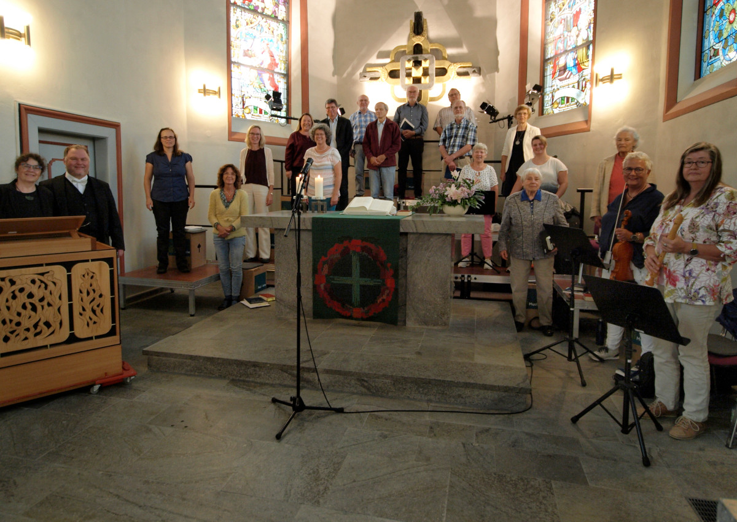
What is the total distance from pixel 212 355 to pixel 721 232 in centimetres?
340

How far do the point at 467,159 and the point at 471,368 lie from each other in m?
5.14

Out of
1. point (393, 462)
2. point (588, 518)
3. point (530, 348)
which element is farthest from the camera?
point (530, 348)

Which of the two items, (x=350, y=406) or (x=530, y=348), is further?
(x=530, y=348)

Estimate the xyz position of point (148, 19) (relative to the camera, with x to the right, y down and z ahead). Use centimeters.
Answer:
(-299, -328, 670)

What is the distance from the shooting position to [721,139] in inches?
185

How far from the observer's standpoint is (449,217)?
455 cm

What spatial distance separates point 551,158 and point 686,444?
384 cm

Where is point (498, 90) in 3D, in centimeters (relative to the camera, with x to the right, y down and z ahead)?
(247, -324, 938)

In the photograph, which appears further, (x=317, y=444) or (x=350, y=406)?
(x=350, y=406)

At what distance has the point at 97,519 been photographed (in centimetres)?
212

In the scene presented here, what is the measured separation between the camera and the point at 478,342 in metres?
3.98

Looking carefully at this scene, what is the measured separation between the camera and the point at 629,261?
3740mm

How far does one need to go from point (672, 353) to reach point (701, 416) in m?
0.38

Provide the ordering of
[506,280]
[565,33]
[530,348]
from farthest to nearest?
[565,33] > [506,280] > [530,348]

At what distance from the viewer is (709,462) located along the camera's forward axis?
2.63 m

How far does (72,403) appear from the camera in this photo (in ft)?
10.8

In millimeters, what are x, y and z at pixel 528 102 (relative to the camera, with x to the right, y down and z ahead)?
(2708, -2677, 8336)

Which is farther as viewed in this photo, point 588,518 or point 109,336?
point 109,336

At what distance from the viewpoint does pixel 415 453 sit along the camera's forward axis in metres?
2.65

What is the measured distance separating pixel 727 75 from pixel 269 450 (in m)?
5.45

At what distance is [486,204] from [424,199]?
115 centimetres

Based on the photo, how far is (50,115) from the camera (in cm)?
530
